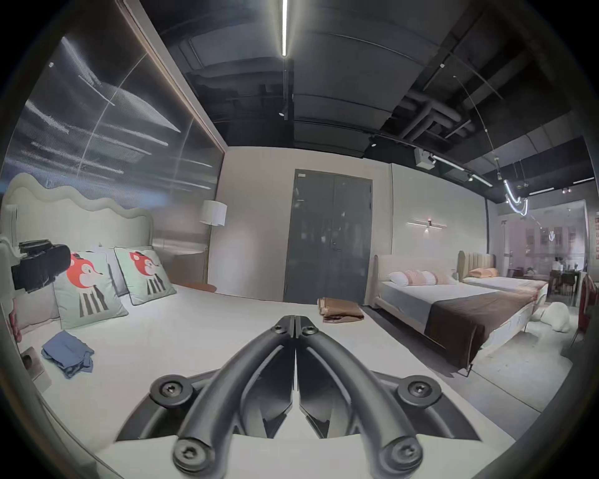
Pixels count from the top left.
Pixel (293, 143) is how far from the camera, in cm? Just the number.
295.7
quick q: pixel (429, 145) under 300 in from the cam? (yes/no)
Yes.
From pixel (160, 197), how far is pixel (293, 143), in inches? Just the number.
94.8
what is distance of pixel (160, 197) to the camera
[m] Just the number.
1.509
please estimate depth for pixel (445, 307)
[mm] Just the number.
1226
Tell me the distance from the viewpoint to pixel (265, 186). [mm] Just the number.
2983
